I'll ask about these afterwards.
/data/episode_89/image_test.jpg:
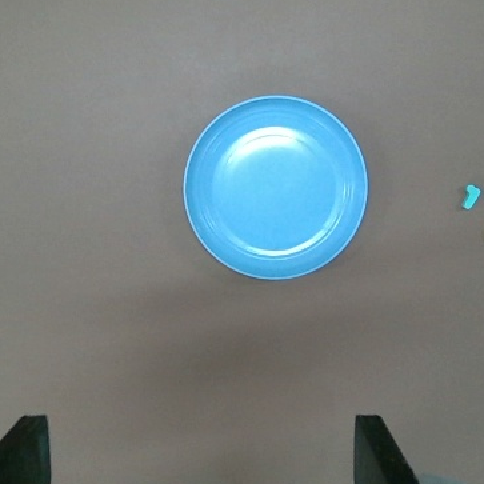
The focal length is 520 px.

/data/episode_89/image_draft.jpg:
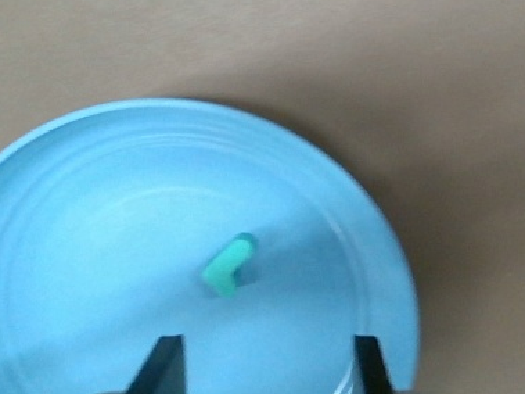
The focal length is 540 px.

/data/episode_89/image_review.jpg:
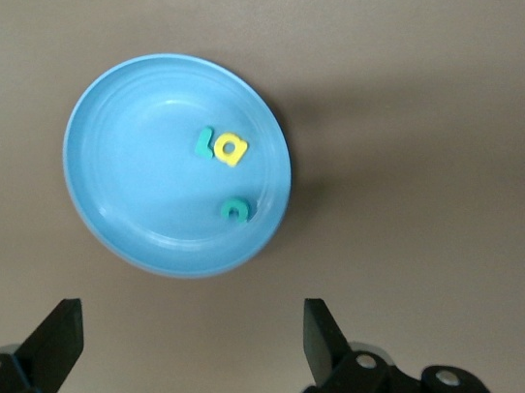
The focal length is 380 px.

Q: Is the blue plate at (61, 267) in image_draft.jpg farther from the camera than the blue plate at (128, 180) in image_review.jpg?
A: no
